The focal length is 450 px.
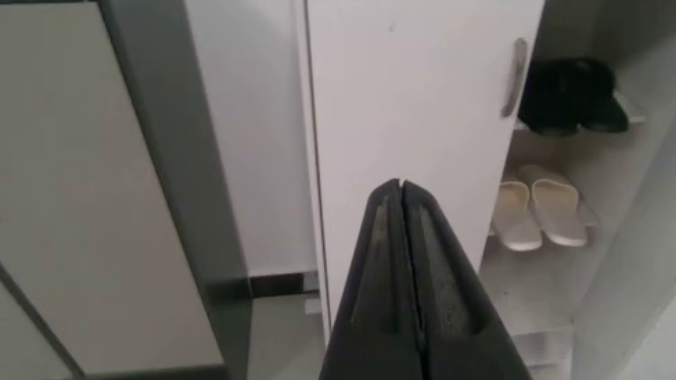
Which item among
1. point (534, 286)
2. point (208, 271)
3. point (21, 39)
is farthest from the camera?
point (534, 286)

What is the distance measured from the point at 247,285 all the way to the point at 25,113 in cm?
62.7

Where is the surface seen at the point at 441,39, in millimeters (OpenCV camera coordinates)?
(105, -151, 463)

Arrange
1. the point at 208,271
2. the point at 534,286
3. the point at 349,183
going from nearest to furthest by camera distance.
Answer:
the point at 349,183 → the point at 208,271 → the point at 534,286

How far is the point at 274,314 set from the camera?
103.2 centimetres

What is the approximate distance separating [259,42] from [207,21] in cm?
8.0

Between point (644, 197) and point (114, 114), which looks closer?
point (114, 114)

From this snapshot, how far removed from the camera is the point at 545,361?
2.952 ft

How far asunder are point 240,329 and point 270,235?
0.660ft

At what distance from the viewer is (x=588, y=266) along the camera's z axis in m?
0.77

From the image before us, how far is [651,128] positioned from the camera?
60.2 centimetres

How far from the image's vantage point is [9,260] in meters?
0.62

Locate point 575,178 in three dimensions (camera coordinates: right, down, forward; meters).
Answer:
(0.428, -0.021, 0.801)

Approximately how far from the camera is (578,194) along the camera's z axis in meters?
0.77

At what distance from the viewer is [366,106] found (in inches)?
19.73

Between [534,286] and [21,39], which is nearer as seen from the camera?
[21,39]

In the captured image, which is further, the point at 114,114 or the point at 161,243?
the point at 161,243

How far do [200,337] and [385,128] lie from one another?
472 millimetres

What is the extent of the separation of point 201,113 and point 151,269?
0.822 feet

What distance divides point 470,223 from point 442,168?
0.12 m

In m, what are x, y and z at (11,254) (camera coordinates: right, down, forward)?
(-0.421, 0.084, 0.611)

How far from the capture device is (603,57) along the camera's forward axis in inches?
28.15

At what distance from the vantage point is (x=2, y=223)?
57.8 cm
